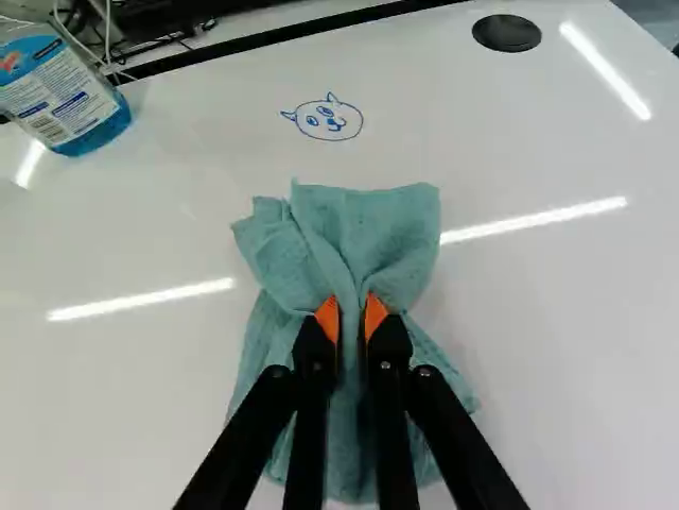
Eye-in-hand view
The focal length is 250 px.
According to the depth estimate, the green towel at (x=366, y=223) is 17.8 centimetres from the camera.
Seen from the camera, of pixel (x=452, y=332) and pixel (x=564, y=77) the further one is pixel (x=564, y=77).
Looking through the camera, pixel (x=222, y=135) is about 30.9 centimetres away.
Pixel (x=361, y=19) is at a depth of 38.2 centimetres.
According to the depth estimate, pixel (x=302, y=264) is 17.5 centimetres from the camera.
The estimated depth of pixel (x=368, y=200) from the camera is 18.6 centimetres.
